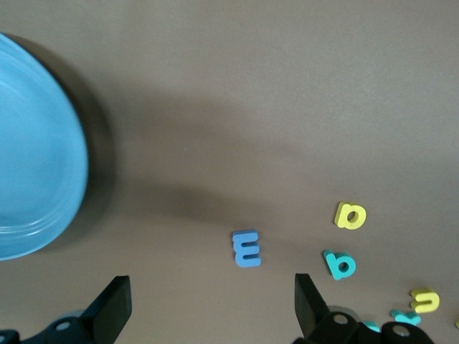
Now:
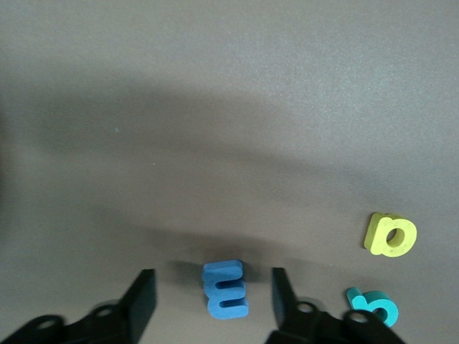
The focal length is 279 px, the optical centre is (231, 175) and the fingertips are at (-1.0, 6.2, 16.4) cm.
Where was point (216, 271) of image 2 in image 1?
[241, 235]
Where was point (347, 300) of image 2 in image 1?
[323, 257]
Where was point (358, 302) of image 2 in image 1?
[330, 258]
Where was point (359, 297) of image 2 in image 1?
[331, 254]
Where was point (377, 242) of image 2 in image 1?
[341, 220]
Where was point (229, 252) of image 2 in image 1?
[250, 224]
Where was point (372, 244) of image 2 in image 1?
[338, 221]
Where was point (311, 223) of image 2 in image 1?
[301, 207]
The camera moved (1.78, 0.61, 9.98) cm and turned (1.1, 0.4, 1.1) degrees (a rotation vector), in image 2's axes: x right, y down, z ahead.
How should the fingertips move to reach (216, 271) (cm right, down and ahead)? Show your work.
In image 1: (241, 235)
Lens distortion: small
Corrected for the turn = (241, 235) rotated by (-1.1, -0.4, -1.1) degrees = (240, 240)
Parallax in y = 240 - 271 = -31 px
Pixels from centre = 240 - 175 = 65 px
Depth = (focal length · move down - pixels from centre · move ahead) / parallax = (279 · 0.61 - 65 · 9.98) / (-31) = (170.19 - 648.7) / (-31) = -478.51 / (-31) = 15.4 cm
Right of the camera = (x - centre x) · depth / focal length = (216 - 231) · 15.4 / 279 = -0.8 cm
Down from the camera = (y - centre y) · depth / focal length = (271 - 175) · 15.4 / 279 = 5.3 cm
Offset = (right, down, depth) - fingertips = (-0.8, 5.3, 15.4) - (-1.0, 6.2, 16.4) = (0.2, -0.9, -1.0) cm
Is that point where the fingertips would close? yes
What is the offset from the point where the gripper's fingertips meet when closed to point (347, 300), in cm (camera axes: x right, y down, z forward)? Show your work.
In image 1: (323, 257)
Lens distortion: small
Corrected for the turn = (323, 257) rotated by (-1.1, -0.4, -1.1) degrees = (323, 261)
Parallax in y = 261 - 300 = -39 px
Pixels from centre = 261 - 175 = 86 px
Depth = (focal length · move down - pixels from centre · move ahead) / parallax = (279 · 0.61 - 86 · 9.98) / (-39) = (170.19 - 858.28) / (-39) = -688.09 / (-39) = 17.6 cm
Right of the camera = (x - centre x) · depth / focal length = (347 - 231) · 17.6 / 279 = 7.3 cm
Down from the camera = (y - centre y) · depth / focal length = (300 - 175) · 17.6 / 279 = 7.9 cm
Offset = (right, down, depth) - fingertips = (7.3, 7.9, 17.6) - (-1.0, 6.2, 16.4) = (8.3, 1.7, 1.2) cm
Is that point where the fingertips would close? no
